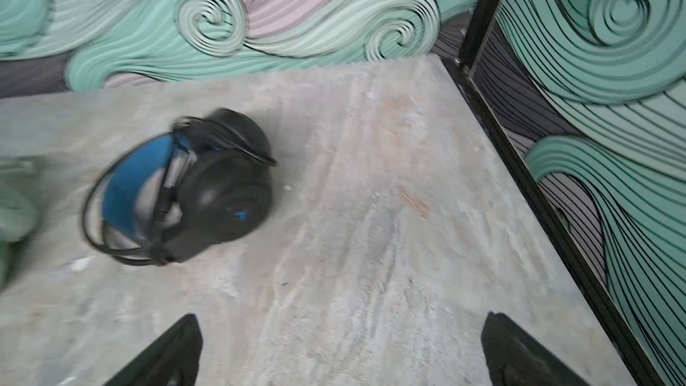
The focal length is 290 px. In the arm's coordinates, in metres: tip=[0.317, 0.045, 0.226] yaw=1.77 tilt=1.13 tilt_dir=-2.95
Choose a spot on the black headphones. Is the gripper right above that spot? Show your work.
Black headphones: pixel (220, 190)
Where the gripper would land: (334, 378)
Offset right in the picture ≈ -0.114 m
Offset up in the picture ≈ 0.140 m
Picture right, in the arm's axes = (cos(yaw), sin(yaw)) = (cos(1.77), sin(1.77)) = (-0.198, 0.980)
Picture up, in the arm's axes = (-sin(yaw), cos(yaw)) = (-0.980, -0.198)
Move = offset right · picture right + offset up · picture up = -0.114 · (-0.198, 0.980) + 0.140 · (-0.980, -0.198) = (-0.115, -0.139) m
Target = tip + move = (0.317, 0.045) + (-0.115, -0.139) = (0.202, -0.094) m
Length of the move = √((-0.115)² + (-0.139)²) = 0.180 m
Lined up (within 0.02 m)? 0.180 ≥ 0.02, so no
